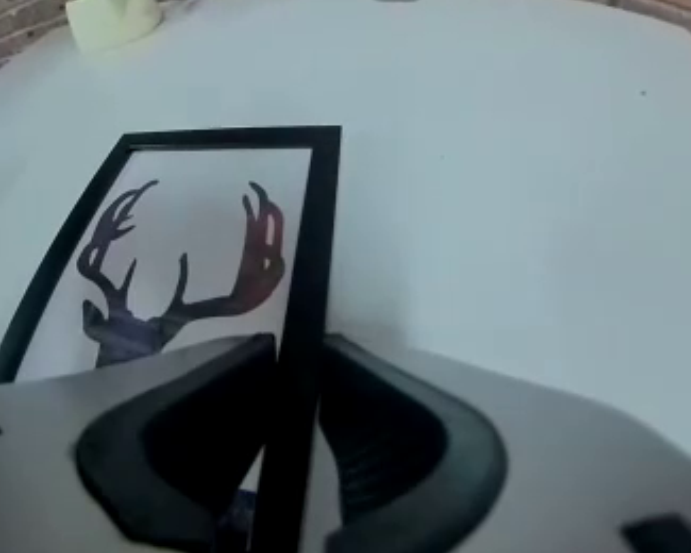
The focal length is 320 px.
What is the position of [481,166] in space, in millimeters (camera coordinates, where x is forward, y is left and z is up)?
(173, -80, 59)

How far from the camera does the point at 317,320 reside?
0.453 feet

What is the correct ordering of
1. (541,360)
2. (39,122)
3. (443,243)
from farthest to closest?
1. (39,122)
2. (443,243)
3. (541,360)

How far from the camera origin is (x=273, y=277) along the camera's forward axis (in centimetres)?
14.2

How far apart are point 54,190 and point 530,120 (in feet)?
1.136

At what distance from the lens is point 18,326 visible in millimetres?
123

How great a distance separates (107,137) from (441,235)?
25.2 centimetres

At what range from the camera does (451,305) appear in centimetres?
14.1

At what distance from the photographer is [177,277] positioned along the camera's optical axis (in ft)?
0.457

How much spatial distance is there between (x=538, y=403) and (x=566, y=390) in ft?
0.045

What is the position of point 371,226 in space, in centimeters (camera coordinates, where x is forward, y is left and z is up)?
(15.8, -1.3, 2.4)

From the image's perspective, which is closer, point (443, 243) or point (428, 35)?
point (443, 243)

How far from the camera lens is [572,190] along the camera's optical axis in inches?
6.47

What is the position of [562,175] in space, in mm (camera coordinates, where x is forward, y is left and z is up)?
(169, -130, 52)

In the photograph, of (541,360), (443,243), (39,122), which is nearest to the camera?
(541,360)

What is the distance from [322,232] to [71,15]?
44.9 centimetres

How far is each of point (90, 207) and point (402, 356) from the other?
196mm

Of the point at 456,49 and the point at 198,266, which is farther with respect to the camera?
the point at 456,49

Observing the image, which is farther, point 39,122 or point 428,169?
point 39,122

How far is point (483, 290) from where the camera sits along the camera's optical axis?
0.143 metres

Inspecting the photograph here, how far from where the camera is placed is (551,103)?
0.197 meters

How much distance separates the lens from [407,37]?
0.792ft

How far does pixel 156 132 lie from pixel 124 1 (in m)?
0.249
